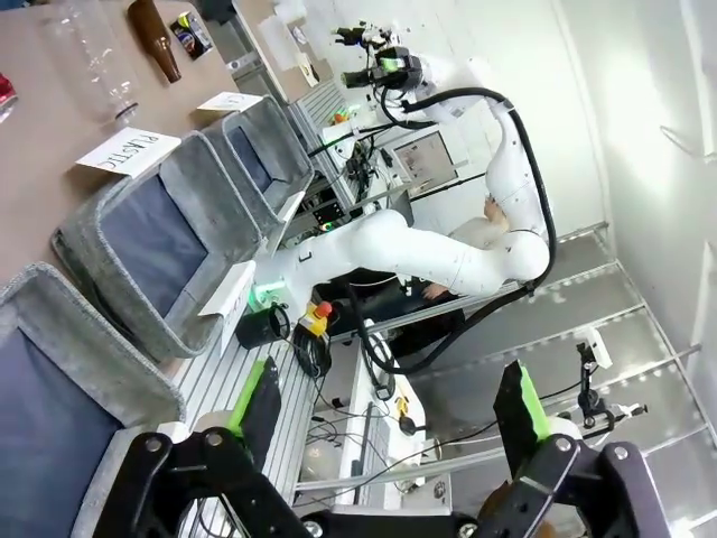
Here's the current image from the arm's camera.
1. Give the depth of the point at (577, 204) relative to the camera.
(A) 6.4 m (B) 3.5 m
B
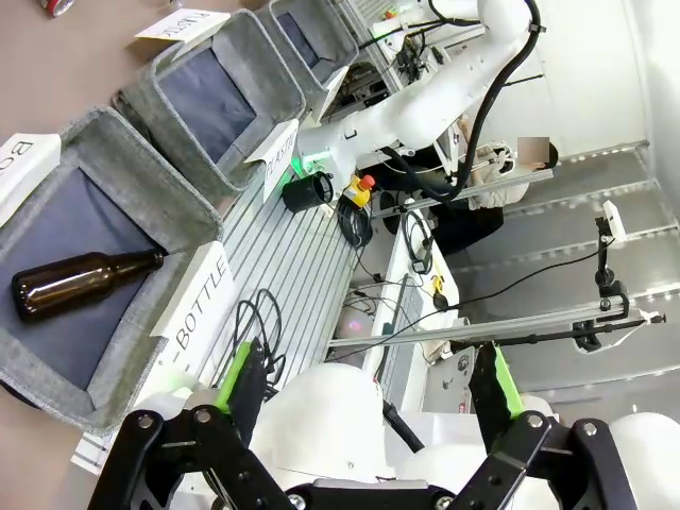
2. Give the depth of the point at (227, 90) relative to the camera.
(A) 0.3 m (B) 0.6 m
B
